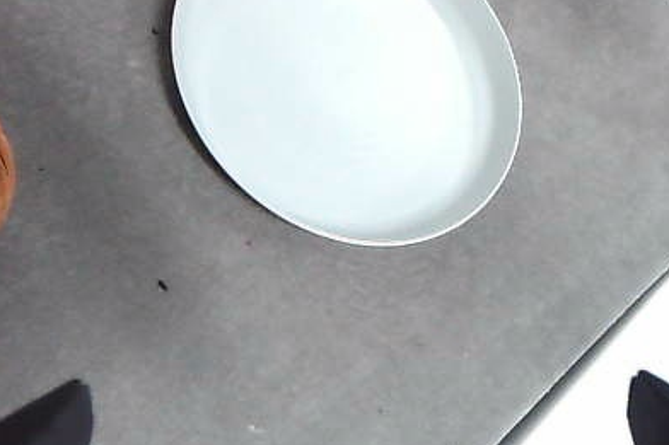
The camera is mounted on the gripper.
left/right distance from the fingertips to the plate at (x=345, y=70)
My estimate is 0.010 meters to the left.

Determine the axial distance between the fingertips and the plate.
0.295 meters more.

